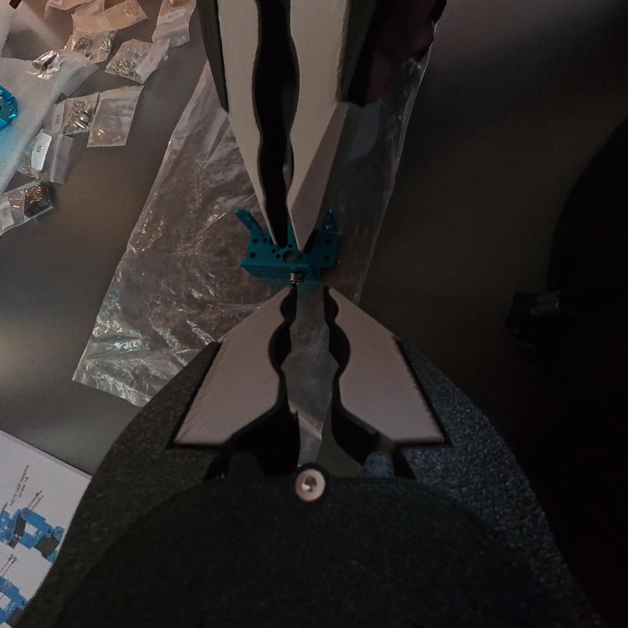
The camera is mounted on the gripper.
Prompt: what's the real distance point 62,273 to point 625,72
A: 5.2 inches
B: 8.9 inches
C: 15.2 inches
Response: C

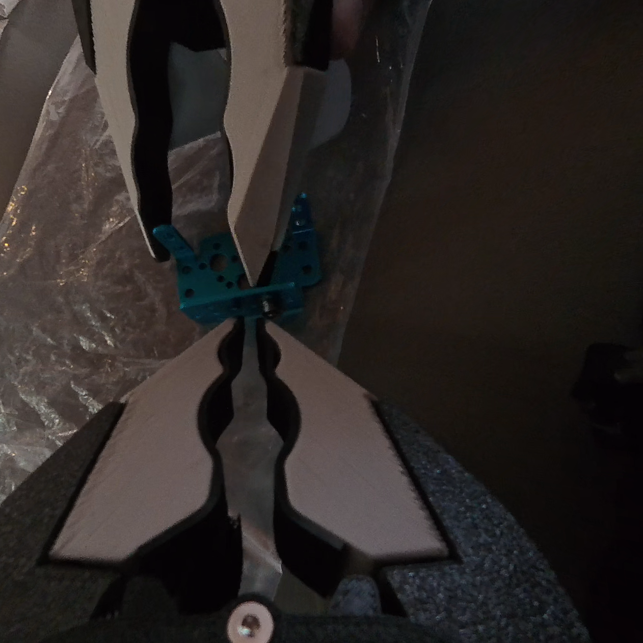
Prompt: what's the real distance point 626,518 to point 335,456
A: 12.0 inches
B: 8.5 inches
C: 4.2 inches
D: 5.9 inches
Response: C

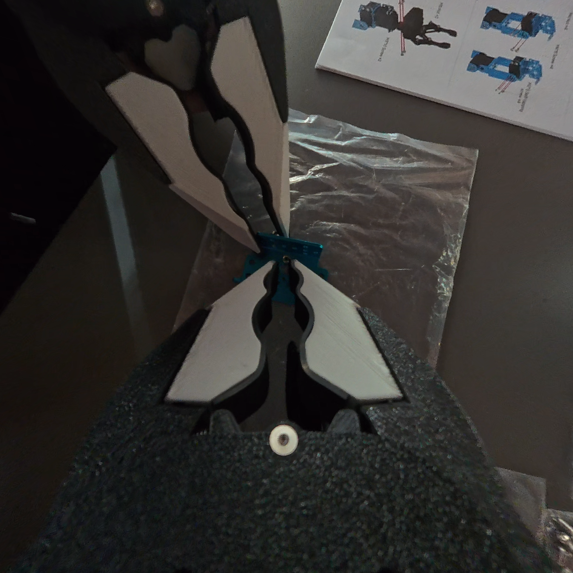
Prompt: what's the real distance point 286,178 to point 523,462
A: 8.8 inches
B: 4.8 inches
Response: A

